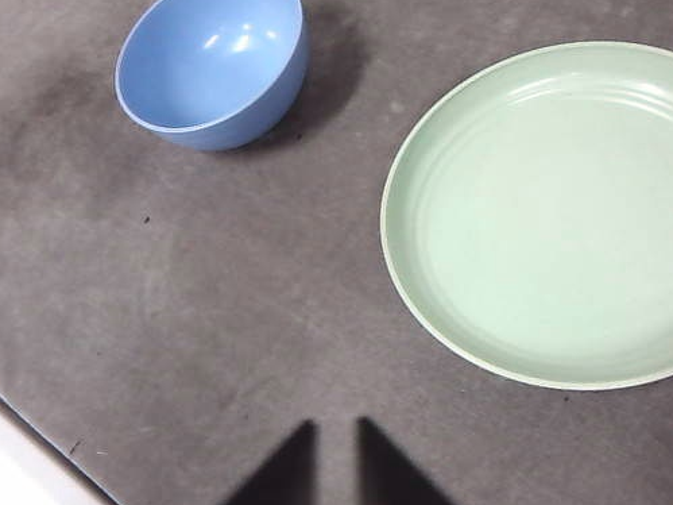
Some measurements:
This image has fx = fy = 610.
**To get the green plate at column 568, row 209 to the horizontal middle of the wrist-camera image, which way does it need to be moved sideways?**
left

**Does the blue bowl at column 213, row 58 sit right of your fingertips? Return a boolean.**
false

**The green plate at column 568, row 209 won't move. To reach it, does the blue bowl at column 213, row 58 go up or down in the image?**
down

